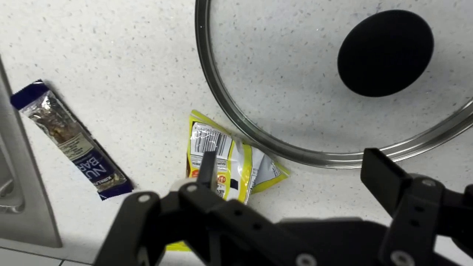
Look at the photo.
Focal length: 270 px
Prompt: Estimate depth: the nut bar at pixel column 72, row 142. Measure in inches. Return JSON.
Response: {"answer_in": 12.1}

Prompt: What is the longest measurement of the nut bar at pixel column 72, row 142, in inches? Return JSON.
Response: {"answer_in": 6.5}

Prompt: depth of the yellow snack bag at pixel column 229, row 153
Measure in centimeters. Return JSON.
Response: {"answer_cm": 26.9}

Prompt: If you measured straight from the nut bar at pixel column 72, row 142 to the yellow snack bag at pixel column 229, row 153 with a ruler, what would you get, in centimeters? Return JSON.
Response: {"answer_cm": 18.5}

